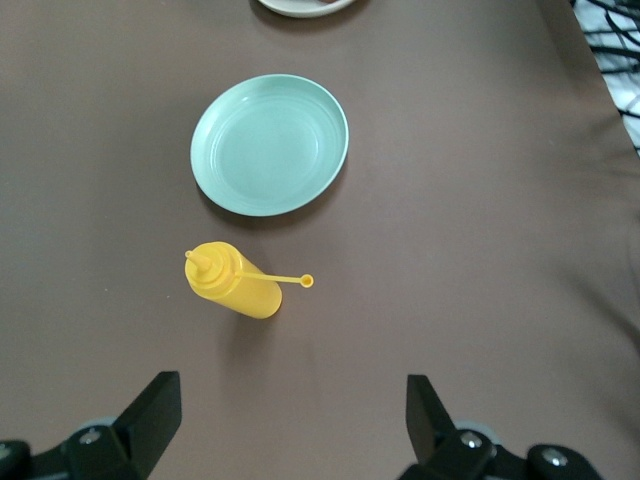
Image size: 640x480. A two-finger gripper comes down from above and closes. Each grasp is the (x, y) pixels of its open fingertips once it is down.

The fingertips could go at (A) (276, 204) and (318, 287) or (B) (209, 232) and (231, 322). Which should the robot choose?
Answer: B

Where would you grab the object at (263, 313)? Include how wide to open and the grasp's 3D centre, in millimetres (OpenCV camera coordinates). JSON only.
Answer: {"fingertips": [[211, 227], [249, 317]], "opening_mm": 87, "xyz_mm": [-77, 24, 323]}

